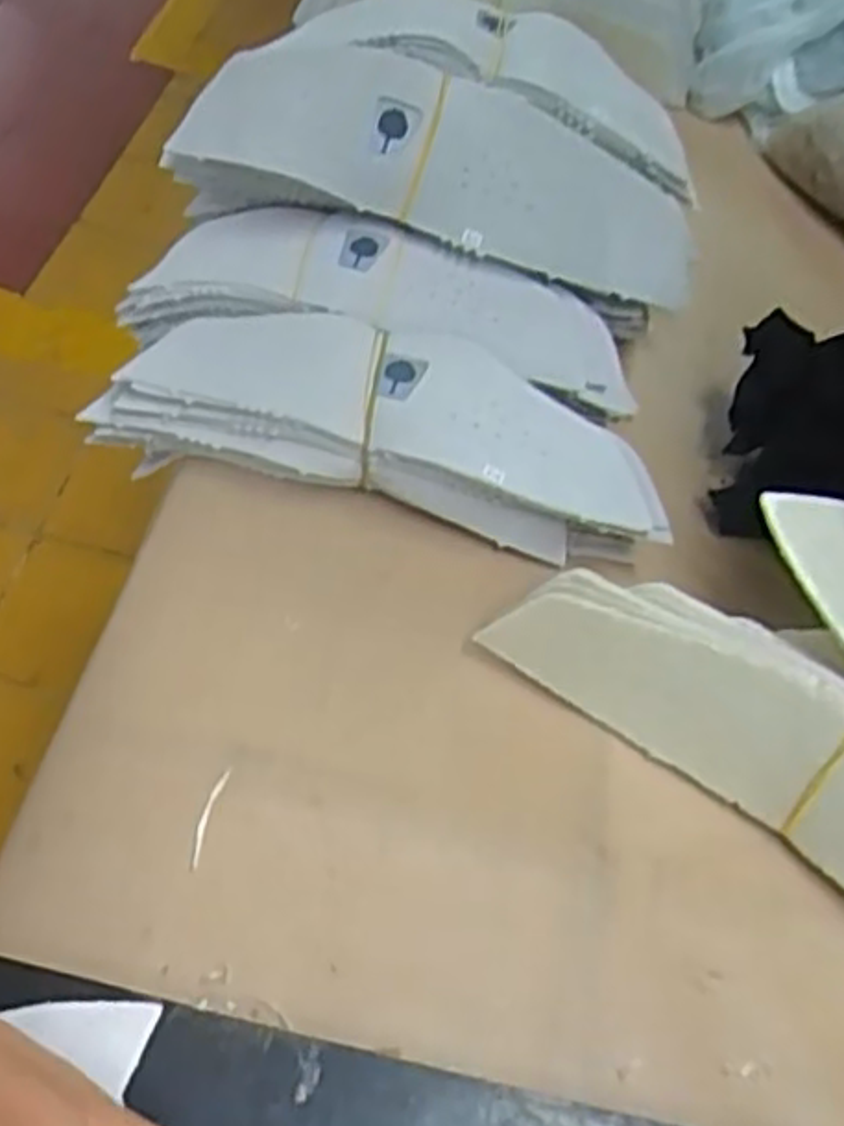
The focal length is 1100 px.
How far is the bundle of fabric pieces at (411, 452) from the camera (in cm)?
42.1
